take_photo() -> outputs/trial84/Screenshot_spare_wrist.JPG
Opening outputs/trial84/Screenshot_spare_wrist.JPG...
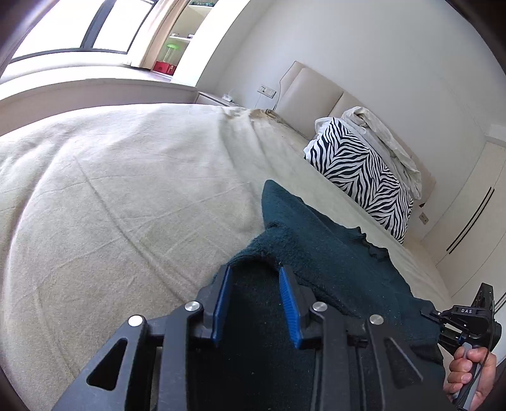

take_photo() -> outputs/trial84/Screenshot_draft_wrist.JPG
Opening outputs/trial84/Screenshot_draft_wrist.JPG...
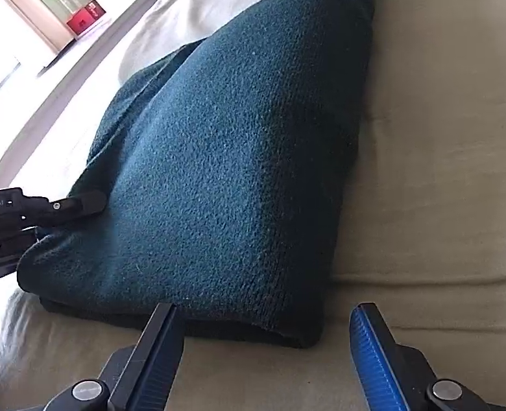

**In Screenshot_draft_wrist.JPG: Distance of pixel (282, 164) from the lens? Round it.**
6 inches

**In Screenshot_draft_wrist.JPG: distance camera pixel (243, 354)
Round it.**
6 inches

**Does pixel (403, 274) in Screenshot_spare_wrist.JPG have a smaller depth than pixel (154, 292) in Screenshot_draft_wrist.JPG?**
Nope

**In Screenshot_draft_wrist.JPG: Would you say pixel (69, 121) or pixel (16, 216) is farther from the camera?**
Pixel (69, 121)

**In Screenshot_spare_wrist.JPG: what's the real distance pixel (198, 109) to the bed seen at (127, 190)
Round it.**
18 inches

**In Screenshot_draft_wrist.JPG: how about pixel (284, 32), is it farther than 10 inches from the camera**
Nope

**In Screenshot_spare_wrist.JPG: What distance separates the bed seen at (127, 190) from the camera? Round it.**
5 inches

